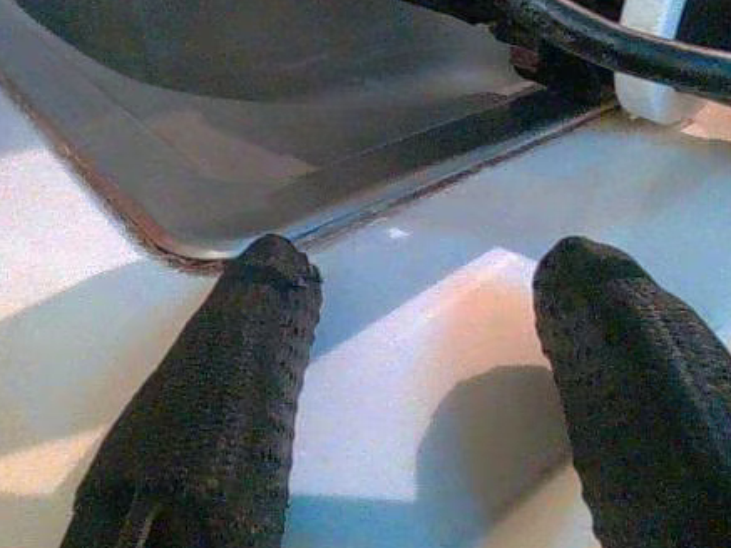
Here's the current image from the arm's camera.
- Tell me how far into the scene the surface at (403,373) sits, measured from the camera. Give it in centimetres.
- 11.3 cm
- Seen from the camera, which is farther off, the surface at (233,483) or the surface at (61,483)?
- the surface at (61,483)
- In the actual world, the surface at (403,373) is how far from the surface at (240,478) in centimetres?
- 5.2 cm
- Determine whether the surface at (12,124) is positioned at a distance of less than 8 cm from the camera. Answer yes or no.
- no
